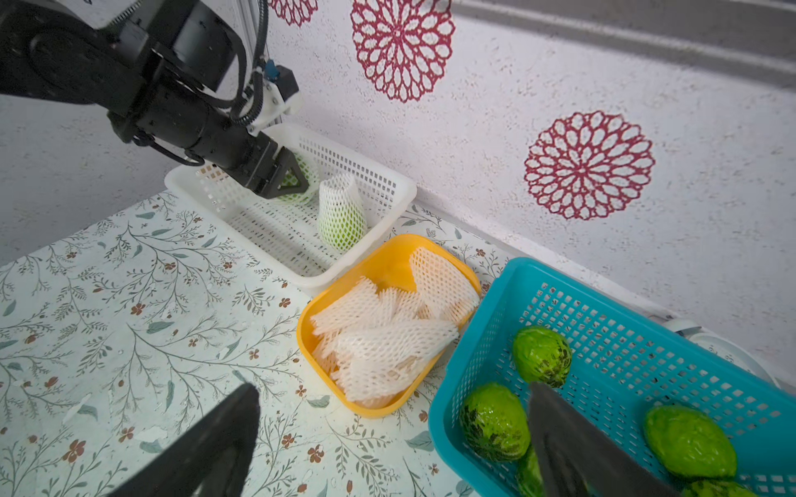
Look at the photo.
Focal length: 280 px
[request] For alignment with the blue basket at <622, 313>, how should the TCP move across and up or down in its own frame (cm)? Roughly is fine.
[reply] 27 cm to the right, 13 cm down
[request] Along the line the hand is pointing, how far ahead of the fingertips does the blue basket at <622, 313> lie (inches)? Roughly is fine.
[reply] Roughly 8 in
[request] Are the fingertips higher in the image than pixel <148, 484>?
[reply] Yes
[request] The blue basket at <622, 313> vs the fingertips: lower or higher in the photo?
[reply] Higher
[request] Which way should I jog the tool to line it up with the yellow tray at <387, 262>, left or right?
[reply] Left
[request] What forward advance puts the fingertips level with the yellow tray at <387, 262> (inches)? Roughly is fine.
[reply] Roughly 13 in
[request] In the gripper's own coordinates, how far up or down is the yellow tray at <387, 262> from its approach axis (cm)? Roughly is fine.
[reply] 14 cm down
